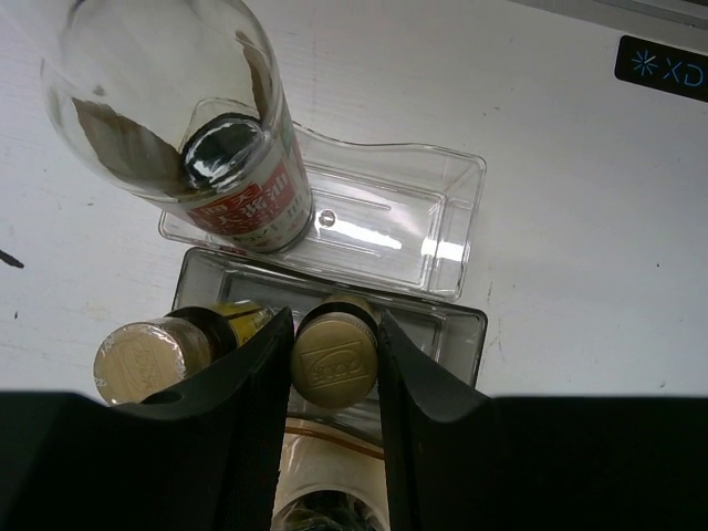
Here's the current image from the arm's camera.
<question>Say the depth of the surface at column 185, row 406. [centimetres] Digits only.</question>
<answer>7.0</answer>
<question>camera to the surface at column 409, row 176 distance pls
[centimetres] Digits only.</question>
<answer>29.6</answer>
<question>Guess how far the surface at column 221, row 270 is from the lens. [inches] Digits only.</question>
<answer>10.9</answer>
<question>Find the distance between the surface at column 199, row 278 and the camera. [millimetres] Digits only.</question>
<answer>239</answer>
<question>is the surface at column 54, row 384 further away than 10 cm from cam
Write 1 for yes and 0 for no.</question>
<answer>1</answer>
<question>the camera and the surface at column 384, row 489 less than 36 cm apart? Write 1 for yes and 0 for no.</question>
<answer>1</answer>
